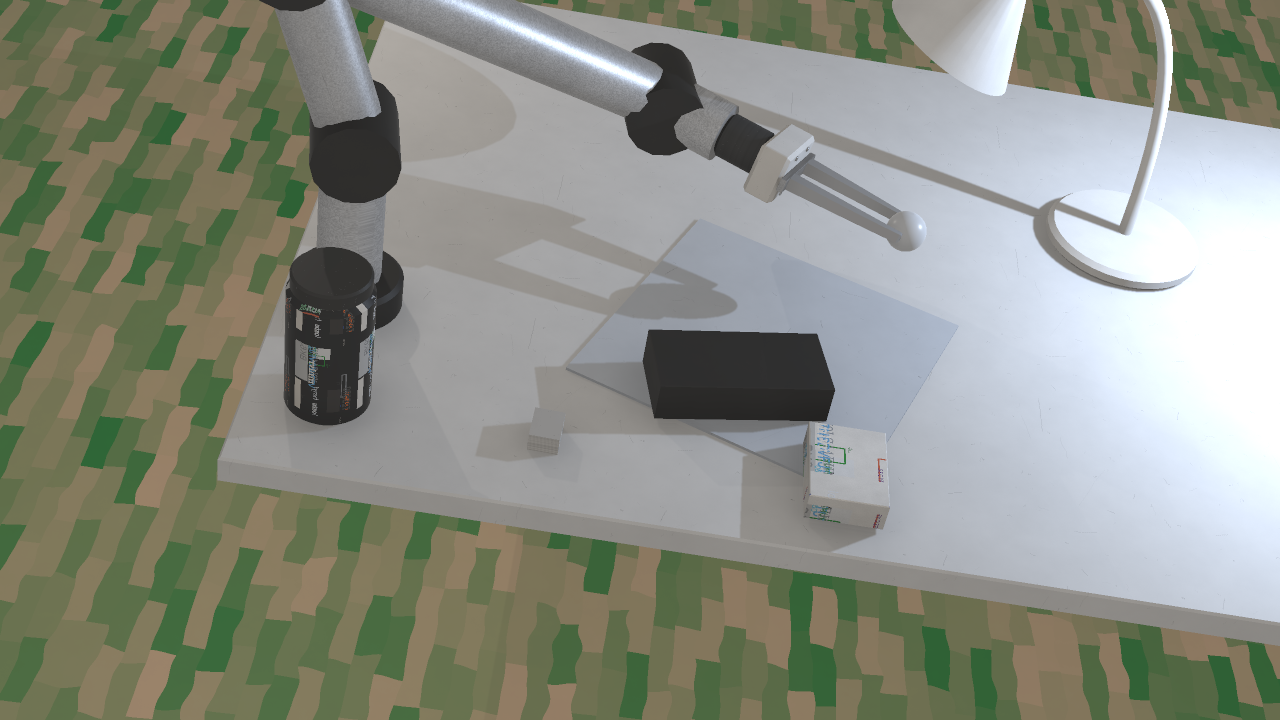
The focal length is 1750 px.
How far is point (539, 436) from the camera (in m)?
1.456
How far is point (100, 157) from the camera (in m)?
2.731
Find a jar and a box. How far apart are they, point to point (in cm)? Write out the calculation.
Jar: pixel (329, 336), depth ~ 138.4 cm
Box: pixel (845, 475), depth ~ 145.5 cm
Difference in the image plane ~ 43.2 cm
Depth difference = 145.5 - 138.4 = 7.1 cm
Distance = sqrt(difference in the image plane**2 + depth difference**2) = sqrt(43.2**2 + 7.1**2) = 43.8 cm
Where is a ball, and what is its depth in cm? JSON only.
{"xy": [908, 230], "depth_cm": 159.4}
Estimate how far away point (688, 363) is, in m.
1.518
